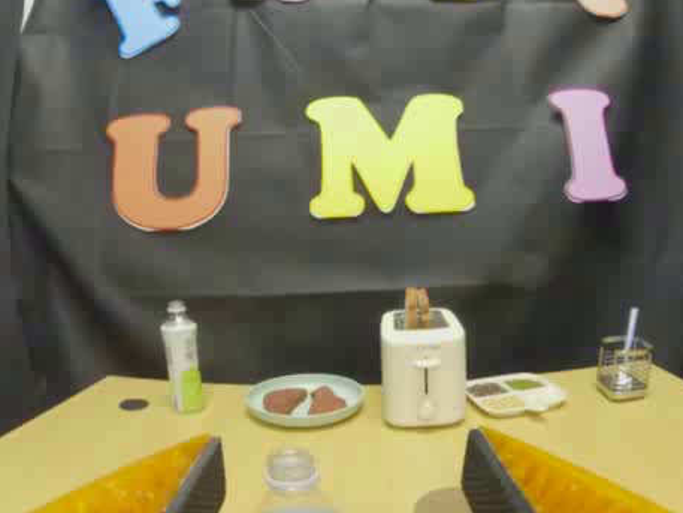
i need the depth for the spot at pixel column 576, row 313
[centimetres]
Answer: 95
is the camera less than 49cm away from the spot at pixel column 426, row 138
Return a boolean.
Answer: false
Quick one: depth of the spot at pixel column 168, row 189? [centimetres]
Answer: 97
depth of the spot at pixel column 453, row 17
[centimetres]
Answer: 97
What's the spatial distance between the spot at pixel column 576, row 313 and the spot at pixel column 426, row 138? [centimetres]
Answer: 54
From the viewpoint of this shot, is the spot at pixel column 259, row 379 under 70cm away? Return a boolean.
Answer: false
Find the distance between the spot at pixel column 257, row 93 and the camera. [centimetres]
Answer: 98
